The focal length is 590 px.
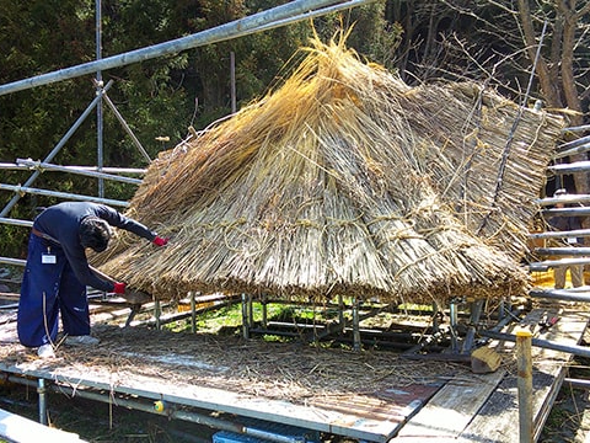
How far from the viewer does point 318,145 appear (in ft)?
16.6

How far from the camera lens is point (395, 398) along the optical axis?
364 cm

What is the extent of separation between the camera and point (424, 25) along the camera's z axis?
1374 cm

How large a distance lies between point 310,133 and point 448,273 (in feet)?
6.48

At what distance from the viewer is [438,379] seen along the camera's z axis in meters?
4.00

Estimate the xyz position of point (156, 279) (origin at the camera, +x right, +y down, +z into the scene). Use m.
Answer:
(-1.12, 0.47, 4.69)

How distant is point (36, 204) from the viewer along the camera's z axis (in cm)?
1169

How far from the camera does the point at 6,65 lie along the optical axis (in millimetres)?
11428

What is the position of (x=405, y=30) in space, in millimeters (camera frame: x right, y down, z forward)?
(2548, -4435, 13699)

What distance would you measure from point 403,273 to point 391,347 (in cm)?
233

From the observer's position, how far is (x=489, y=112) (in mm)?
5693

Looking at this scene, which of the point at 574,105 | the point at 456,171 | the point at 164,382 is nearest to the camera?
the point at 164,382

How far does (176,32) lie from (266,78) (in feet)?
6.59

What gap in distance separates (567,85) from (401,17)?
202 inches

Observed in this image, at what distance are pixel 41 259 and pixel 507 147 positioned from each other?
4178mm

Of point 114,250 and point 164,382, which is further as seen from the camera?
point 114,250

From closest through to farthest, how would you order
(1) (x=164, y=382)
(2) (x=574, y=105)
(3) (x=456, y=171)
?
(1) (x=164, y=382), (3) (x=456, y=171), (2) (x=574, y=105)

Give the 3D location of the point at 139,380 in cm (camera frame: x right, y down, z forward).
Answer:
(-109, 112, 408)

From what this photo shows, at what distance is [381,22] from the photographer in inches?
452

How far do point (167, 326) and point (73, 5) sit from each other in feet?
23.7

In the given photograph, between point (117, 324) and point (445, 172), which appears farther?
point (117, 324)

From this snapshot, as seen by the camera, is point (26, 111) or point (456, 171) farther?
point (26, 111)

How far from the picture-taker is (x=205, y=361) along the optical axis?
4.55 m
